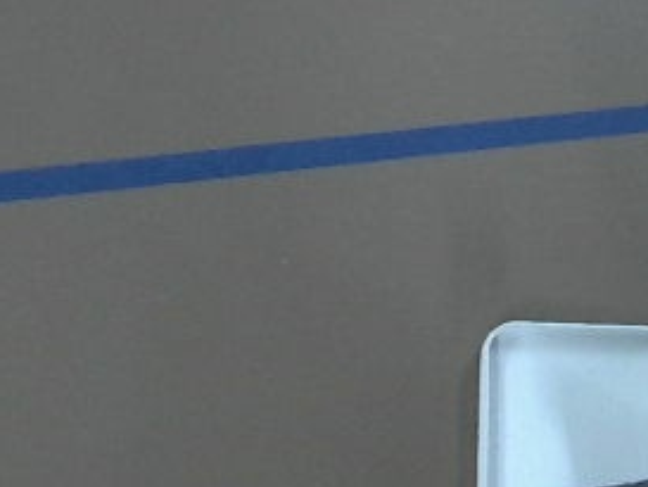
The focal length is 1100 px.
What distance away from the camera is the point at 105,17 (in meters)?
0.369

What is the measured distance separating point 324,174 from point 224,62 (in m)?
0.050

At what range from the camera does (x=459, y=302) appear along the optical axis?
36.4 centimetres

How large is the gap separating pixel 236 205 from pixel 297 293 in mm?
35

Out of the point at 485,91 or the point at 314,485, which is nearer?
the point at 314,485

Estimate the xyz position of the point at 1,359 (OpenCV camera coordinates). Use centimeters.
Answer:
(-9.7, 3.5, 34.9)

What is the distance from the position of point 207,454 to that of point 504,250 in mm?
116

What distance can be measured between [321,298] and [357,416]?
0.130 feet

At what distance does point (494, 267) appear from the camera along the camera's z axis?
14.45 inches

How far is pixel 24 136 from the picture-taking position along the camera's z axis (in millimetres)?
361

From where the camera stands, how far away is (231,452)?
0.350 m

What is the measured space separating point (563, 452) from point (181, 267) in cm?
13.7

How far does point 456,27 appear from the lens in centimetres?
38.0

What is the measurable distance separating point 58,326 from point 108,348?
1.6cm

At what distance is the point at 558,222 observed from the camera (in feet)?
1.219

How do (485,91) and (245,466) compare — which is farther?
(485,91)

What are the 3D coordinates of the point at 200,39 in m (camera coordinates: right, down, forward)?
(-0.040, -0.068, 0.371)

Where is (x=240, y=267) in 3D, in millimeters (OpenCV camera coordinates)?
(-26, 8, 360)

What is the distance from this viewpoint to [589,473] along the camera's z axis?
0.357 metres

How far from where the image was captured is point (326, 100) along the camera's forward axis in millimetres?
371
